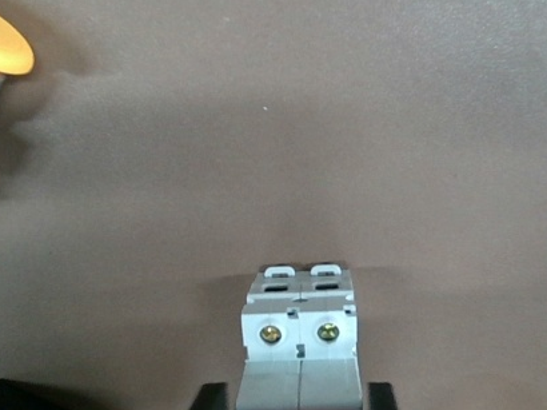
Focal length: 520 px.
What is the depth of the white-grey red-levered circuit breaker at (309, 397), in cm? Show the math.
Real size ≈ 3.4 cm
Endpoints: (238, 400), (361, 396)
Size in the image = √((361 − 238)² + (400 − 396)²) = 123 px
Distance = focal length × real size / size in the image = 520 × 3.4 / 123 = 14.4 cm
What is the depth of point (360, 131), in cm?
18.5
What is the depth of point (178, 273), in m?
0.20
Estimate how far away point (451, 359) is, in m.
0.21
